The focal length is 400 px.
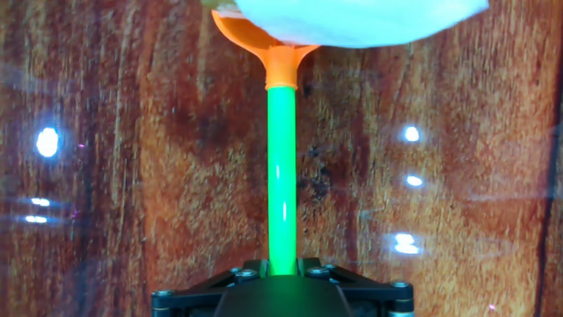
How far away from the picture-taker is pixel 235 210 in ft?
1.124

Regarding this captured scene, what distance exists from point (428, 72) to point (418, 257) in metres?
0.157

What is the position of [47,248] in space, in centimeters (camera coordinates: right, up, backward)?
(-20.5, -7.3, -34.5)

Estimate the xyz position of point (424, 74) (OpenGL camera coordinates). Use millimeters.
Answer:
(118, 76, -337)

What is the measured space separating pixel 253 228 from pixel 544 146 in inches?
10.06

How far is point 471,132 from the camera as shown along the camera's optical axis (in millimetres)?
337

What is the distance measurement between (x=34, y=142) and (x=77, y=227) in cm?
8.3

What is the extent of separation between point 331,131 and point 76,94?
222 mm

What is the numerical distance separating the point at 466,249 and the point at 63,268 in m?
0.347

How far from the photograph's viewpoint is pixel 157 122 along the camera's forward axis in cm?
34.3

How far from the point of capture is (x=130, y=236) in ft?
1.126

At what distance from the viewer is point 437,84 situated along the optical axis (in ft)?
1.104

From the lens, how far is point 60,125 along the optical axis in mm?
345

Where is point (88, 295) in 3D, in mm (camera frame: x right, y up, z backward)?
(-170, -114, -346)

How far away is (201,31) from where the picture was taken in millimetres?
340

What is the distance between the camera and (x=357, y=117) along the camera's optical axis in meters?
0.339

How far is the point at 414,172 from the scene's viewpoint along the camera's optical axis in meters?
0.338

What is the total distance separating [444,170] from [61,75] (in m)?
0.338
